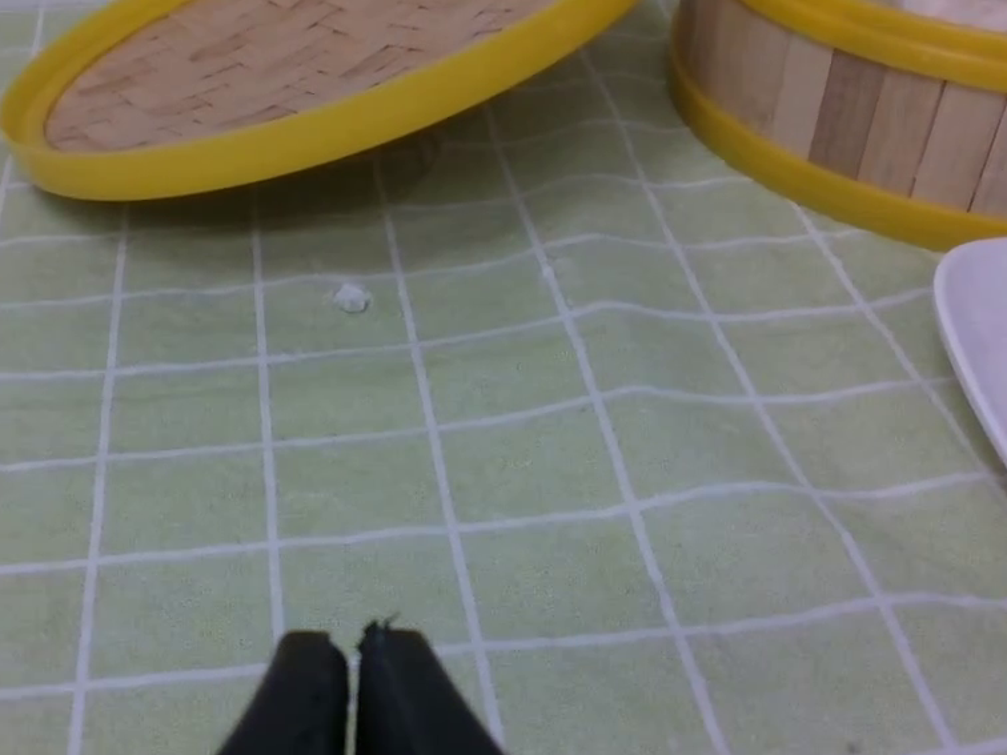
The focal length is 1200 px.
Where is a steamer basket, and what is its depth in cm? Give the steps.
Location: (950, 133)
Edges: (885, 235), (946, 23)
Size in the image = sqrt((946 - 885)^2 + (235 - 23)^2) = 221 px
True size ≈ 7.0 cm
Depth = focal length * true size / size in the image = 1200 * 7.0 / 221 = 38.0 cm
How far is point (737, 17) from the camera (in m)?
0.42
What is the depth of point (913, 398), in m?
0.34
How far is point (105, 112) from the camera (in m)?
0.48
